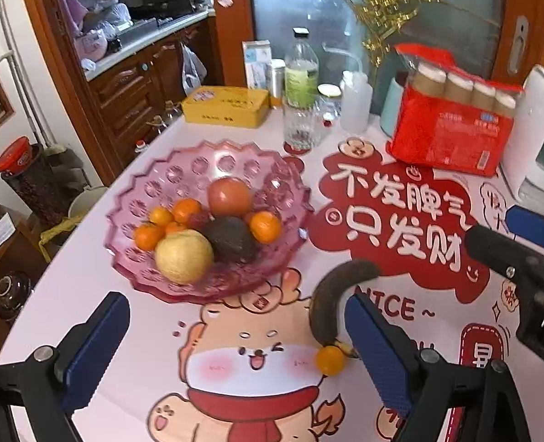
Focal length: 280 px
> Verify: the yellow tin at x=227, y=106 has smaller depth from the camera than the printed worktop at x=126, y=434.
no
> Verify: the pink fruit bowl at x=154, y=192 has smaller depth from the camera than the dark avocado at x=231, y=239.
no
> Verify: the yellow apple at x=184, y=255 has smaller depth from the camera than the red apple at x=230, y=196.
yes
> Verify: the spot at x=61, y=311 has smaller depth from the camera than the spot at x=134, y=69.
yes
> Verify: the spot at x=128, y=150 has smaller depth from the camera than the spot at x=242, y=224.
no
> Verify: the spot at x=70, y=200 has smaller depth from the camera than the spot at x=222, y=359.
no
